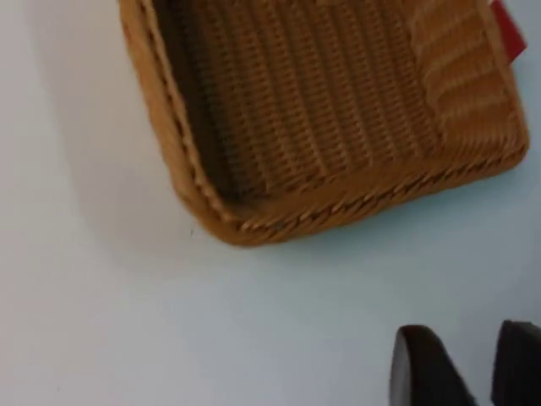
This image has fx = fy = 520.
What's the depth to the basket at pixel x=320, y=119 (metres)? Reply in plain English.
Along the camera's viewing axis, the basket at pixel x=320, y=119 is 0.372 metres out.
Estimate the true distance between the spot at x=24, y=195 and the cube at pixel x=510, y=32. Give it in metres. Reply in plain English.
In the real scene, the spot at x=24, y=195 and the cube at pixel x=510, y=32 are separated by 0.383 metres, point to point.
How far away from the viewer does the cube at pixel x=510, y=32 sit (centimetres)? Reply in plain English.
Along the camera's viewing axis, the cube at pixel x=510, y=32 is 42.6 centimetres out.
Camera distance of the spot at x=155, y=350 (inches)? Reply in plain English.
The distance between the lens and the spot at x=155, y=350 is 11.1 inches.
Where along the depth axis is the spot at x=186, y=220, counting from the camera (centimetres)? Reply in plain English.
Relative to the camera, the spot at x=186, y=220 sits at a depth of 30.9 centimetres.
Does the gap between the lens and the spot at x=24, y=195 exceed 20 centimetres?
Yes
